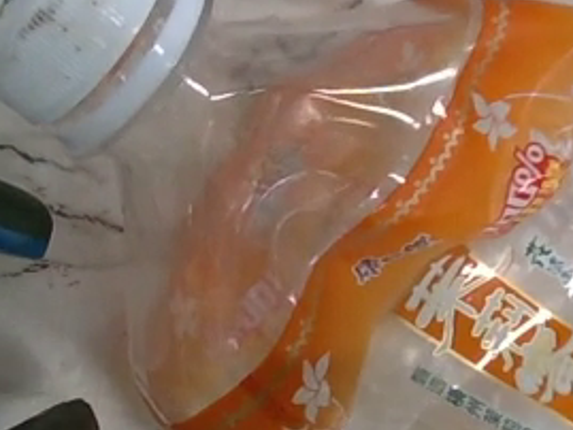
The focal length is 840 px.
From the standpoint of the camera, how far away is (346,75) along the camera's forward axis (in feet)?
0.421

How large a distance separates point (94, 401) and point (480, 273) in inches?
3.20

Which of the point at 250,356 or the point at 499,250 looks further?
the point at 499,250

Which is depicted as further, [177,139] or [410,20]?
[177,139]

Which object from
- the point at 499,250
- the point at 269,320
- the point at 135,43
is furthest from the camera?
the point at 499,250

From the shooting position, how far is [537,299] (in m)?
0.166

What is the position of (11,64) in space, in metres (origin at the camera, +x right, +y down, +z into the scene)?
(-0.032, -0.017, 0.106)

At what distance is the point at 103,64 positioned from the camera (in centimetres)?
10.6

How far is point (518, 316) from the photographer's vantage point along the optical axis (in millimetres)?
165

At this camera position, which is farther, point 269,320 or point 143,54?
point 269,320

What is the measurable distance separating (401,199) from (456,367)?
4.2cm

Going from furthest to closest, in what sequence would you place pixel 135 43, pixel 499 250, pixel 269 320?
pixel 499 250 > pixel 269 320 > pixel 135 43

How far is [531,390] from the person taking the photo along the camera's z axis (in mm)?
168

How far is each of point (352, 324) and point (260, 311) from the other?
0.016 metres

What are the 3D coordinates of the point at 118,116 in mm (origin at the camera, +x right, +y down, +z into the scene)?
(-21, -12, 110)

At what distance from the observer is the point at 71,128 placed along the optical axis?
111 millimetres

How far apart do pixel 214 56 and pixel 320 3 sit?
0.087 feet

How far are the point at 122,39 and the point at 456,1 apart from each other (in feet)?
0.192

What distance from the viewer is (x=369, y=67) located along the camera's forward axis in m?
0.129

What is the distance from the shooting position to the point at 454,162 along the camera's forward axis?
13.3 cm

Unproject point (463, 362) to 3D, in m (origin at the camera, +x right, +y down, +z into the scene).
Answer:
(0.034, 0.028, 0.155)

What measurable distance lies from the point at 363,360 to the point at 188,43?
5.9 cm

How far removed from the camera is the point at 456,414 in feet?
0.532
